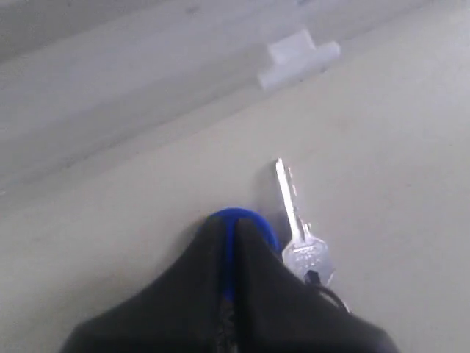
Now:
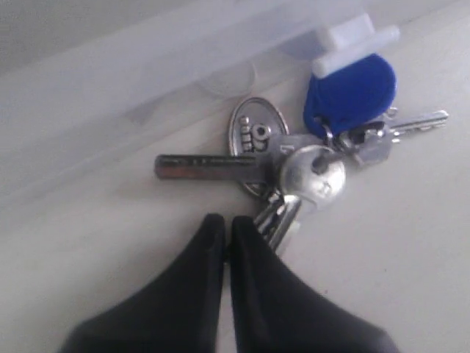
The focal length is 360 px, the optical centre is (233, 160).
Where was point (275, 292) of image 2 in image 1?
on the gripper
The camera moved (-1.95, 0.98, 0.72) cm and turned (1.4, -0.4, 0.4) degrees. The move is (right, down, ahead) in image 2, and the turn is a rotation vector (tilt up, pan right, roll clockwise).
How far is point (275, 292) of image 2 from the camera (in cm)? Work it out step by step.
Match in image 1: it moves with the camera, so can't triangulate
Estimated depth ~ 7.5 cm
